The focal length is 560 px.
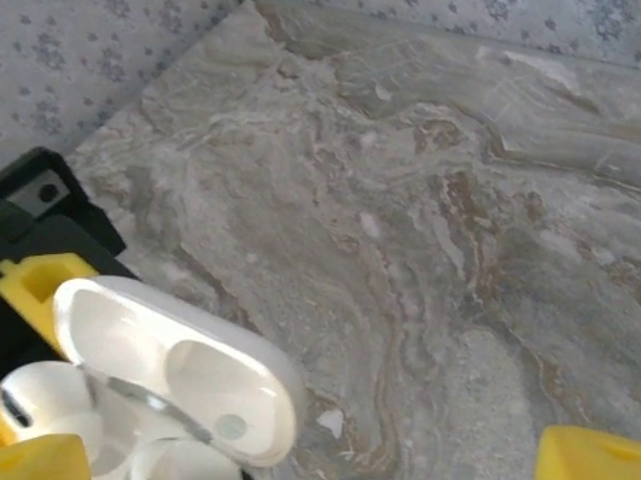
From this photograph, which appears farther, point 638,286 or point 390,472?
point 638,286

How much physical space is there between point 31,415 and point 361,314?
353 millimetres

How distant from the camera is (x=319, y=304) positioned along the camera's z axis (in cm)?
46.4

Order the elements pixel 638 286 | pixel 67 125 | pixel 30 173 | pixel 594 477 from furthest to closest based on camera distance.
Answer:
pixel 67 125 → pixel 638 286 → pixel 30 173 → pixel 594 477

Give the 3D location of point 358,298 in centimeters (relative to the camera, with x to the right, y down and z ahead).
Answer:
(3.1, 4.8, 45.6)

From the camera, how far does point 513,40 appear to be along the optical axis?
0.61m

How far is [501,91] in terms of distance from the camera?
1.815 ft

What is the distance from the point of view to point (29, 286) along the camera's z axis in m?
0.14

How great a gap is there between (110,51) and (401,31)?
1.320ft

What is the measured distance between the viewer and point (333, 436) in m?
0.39

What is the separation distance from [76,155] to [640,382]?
2.188 feet

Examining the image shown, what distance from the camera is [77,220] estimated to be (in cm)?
17.6

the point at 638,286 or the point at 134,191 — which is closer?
the point at 638,286

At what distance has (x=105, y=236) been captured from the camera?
18.3cm

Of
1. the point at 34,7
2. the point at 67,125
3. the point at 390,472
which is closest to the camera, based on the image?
the point at 390,472

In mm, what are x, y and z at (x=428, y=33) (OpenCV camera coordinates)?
(125, -239, 646)

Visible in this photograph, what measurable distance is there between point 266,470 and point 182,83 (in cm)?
71.4

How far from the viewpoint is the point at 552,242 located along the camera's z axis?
435 millimetres

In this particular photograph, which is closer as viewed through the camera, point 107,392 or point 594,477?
point 594,477

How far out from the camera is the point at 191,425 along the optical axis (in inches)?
4.08

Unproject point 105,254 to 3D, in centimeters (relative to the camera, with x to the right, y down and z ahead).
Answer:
(-5.7, 0.4, 14.7)

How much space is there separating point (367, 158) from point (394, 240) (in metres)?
0.11

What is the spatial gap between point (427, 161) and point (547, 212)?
0.402ft
